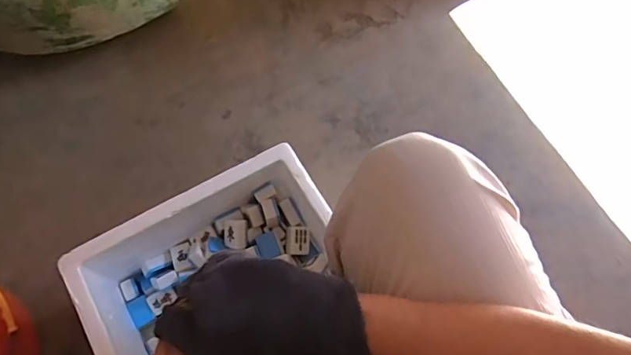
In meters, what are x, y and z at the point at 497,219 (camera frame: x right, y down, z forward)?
(0.151, 0.035, 0.402)

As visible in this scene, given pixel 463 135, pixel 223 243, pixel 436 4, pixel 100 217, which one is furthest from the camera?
pixel 436 4

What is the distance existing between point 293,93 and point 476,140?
0.351 m

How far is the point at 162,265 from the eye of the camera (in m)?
0.693

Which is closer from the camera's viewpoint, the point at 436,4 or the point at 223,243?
the point at 223,243

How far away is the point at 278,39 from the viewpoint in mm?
932

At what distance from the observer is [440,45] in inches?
38.21

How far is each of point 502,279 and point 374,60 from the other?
63.8 cm

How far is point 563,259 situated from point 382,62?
1.597 ft

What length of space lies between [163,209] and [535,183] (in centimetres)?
65.8

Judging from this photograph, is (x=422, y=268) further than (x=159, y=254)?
No

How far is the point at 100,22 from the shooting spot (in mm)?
793

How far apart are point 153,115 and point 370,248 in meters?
0.591

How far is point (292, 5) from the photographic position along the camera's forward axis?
0.964 m

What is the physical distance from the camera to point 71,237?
787 millimetres

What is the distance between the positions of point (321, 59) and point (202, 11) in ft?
0.831

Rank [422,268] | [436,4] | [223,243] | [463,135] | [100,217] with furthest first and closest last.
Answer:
[436,4] > [463,135] > [100,217] > [223,243] > [422,268]

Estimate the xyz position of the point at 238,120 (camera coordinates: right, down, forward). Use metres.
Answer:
(-0.140, -0.104, 0.866)

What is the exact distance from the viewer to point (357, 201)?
1.385 feet

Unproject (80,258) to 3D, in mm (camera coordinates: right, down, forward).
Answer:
(-280, 96, 564)

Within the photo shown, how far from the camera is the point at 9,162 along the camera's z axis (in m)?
0.816

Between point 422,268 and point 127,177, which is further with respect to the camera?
point 127,177

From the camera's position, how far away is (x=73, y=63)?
2.855ft
